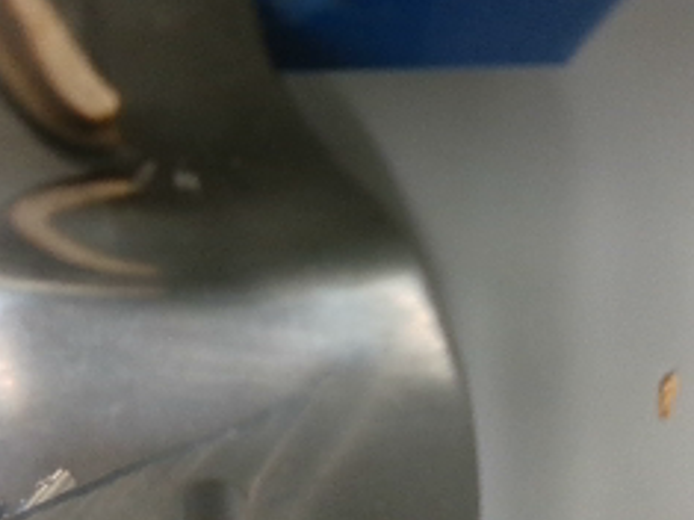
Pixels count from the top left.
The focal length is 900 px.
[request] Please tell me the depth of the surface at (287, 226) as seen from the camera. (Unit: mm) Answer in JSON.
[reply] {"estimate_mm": 84}
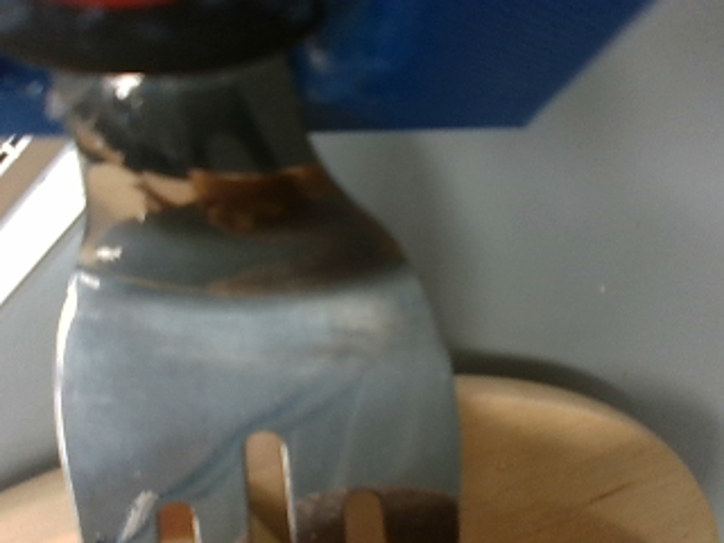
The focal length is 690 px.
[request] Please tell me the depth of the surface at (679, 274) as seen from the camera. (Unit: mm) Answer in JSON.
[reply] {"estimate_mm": 141}
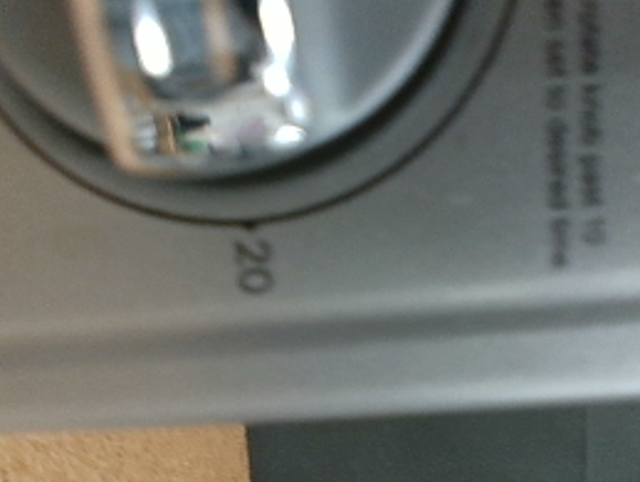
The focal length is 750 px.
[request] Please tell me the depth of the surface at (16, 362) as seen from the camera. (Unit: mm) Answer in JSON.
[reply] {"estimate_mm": 62}
